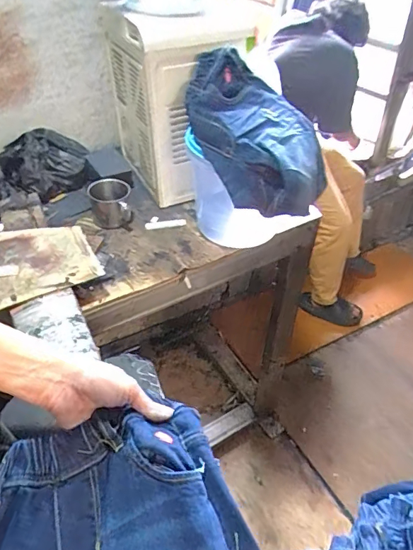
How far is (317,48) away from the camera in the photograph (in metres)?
1.22

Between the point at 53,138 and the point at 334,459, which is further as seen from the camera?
the point at 334,459

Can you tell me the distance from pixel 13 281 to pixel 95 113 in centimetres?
58.2

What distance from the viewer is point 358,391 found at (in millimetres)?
1602

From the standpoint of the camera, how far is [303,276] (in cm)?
161.5

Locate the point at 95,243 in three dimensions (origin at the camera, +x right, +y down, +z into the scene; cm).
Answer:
(-21.8, -6.2, 85.4)

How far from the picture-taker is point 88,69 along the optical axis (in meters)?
1.03

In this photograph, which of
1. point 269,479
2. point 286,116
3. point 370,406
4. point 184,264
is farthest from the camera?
point 370,406

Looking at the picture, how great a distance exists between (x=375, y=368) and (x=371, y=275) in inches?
17.37

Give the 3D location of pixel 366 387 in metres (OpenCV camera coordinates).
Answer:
(0.597, 0.420, 1.613)

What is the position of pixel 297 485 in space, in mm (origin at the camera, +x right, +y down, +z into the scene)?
(284, 658, 1354)

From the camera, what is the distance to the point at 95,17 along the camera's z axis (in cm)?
91.1

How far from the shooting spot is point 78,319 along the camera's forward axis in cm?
64.5

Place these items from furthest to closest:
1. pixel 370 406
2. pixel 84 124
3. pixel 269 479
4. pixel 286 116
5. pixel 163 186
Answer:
pixel 370 406 > pixel 269 479 > pixel 84 124 > pixel 163 186 > pixel 286 116

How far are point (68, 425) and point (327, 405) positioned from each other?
1280 mm

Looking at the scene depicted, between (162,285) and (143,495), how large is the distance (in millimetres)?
411

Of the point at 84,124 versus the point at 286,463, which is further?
the point at 286,463

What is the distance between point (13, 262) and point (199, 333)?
1.01 m

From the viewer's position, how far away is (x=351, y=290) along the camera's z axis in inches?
70.01

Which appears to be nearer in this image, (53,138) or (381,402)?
(53,138)

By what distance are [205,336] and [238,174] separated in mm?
1035

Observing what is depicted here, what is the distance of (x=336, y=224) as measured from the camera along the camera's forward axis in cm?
145.5

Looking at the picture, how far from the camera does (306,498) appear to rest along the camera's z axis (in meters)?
1.33
